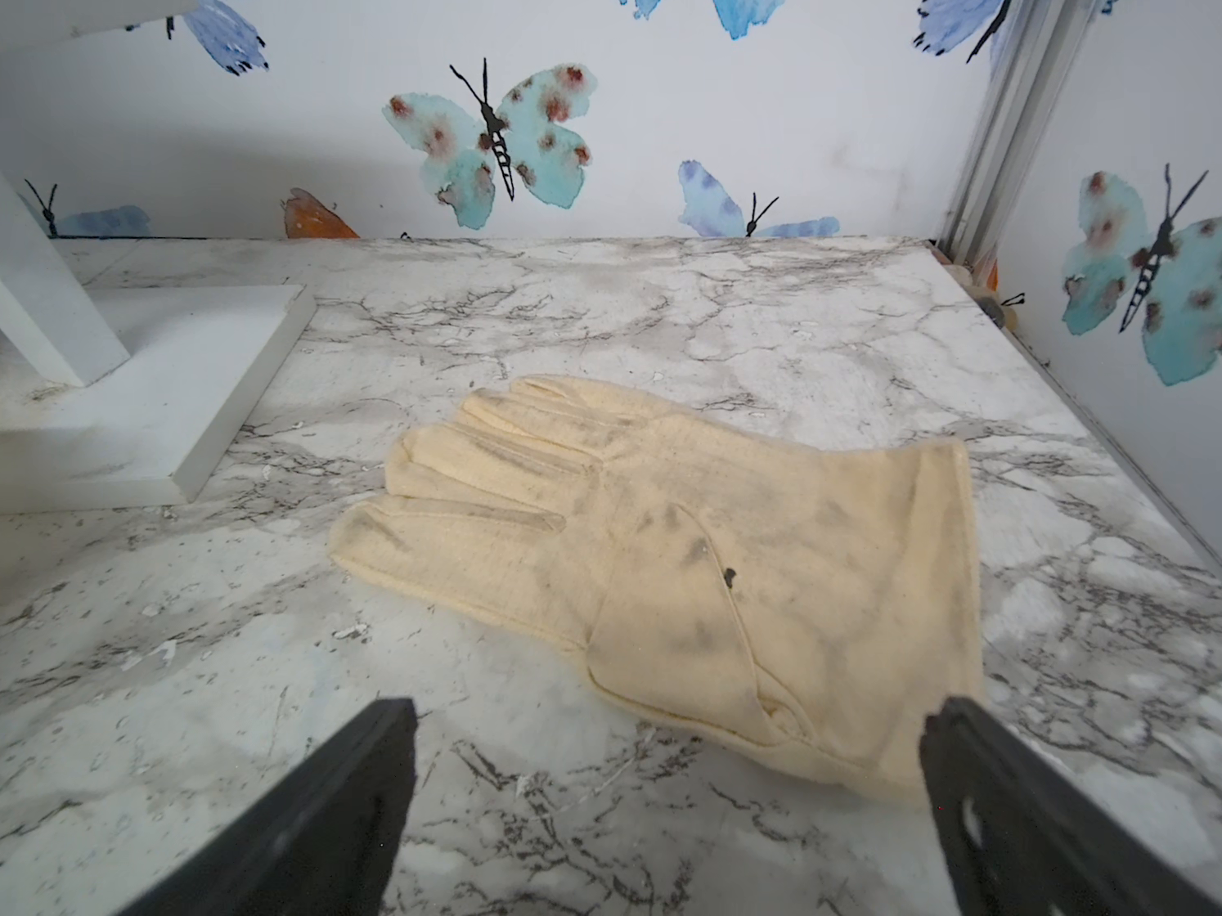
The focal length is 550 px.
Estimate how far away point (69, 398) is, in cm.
25.4
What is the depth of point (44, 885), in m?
0.144
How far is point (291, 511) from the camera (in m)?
0.233
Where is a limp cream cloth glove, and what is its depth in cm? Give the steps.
Location: (675, 562)
Edges: (335, 524), (980, 629)
Apparent size = sqrt((980 - 335)^2 + (629 - 524)^2) = 653 px
Actual size ≈ 23.6 cm
Depth = focal length * actual size / apparent size = 550 * 23.6 / 653 = 19.9 cm
